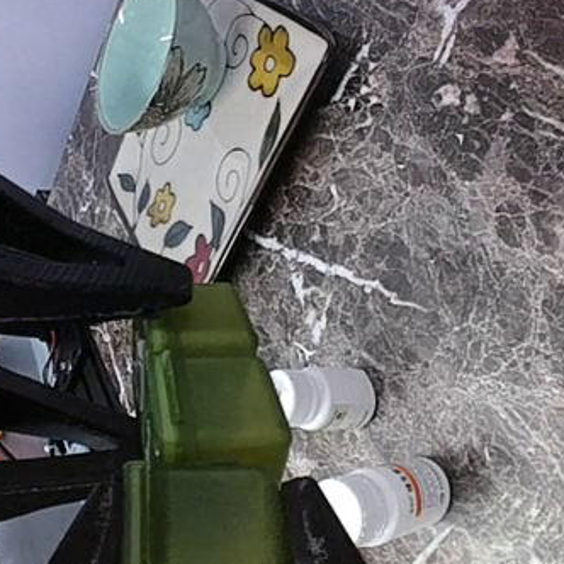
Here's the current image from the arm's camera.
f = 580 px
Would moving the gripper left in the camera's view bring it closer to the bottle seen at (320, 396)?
No.

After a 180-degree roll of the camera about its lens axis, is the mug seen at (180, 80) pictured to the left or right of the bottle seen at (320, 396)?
Right.

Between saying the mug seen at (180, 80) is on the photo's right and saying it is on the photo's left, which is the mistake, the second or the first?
The first.

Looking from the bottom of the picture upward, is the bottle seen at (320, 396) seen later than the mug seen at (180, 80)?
No.

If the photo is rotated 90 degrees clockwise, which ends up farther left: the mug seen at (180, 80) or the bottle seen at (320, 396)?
The bottle.

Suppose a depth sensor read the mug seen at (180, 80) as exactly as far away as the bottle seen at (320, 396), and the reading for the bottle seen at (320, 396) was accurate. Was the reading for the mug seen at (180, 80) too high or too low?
Too low.

